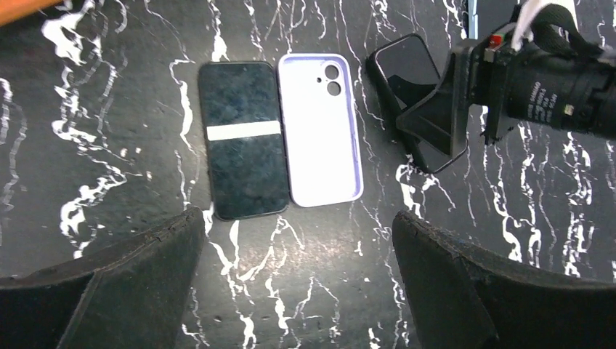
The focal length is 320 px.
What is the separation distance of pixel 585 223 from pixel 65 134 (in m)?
0.638

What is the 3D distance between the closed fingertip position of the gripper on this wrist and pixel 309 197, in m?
0.165

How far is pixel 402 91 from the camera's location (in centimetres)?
33.8

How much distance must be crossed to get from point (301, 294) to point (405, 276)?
0.665ft

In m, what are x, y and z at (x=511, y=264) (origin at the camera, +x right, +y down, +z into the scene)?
(0.056, 0.023, 0.083)

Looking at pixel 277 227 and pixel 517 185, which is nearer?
pixel 277 227

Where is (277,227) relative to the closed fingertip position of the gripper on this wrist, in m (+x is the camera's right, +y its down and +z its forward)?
(-0.021, 0.031, 0.158)

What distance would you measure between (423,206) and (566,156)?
0.829 feet

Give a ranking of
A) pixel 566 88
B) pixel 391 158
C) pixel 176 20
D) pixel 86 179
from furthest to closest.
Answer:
pixel 391 158, pixel 176 20, pixel 86 179, pixel 566 88

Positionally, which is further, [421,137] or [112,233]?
[421,137]

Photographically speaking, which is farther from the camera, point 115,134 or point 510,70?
point 115,134

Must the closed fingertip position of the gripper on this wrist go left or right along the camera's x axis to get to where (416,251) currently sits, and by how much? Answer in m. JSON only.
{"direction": "right", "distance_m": 0.045}

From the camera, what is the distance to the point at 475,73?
236mm

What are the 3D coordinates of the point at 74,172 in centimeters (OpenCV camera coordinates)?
(-18.8, -0.4, 25.7)

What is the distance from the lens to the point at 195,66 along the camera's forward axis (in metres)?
0.289

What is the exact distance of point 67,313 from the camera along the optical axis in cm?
6.2

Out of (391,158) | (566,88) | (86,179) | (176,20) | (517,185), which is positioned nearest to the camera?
(566,88)

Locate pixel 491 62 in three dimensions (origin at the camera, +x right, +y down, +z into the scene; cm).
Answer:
(14.1, -8.6, 23.2)

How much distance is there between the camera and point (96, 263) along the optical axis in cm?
8.1

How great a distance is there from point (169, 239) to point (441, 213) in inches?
13.10

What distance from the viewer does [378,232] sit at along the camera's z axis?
340 millimetres

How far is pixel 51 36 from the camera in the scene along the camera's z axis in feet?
0.837

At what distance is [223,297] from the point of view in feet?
0.951

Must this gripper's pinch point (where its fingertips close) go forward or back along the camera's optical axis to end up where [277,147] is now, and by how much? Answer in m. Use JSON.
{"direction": "forward", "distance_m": 0.156}

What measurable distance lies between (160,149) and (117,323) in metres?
0.223

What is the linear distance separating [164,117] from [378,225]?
23.9 centimetres

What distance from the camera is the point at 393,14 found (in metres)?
0.356
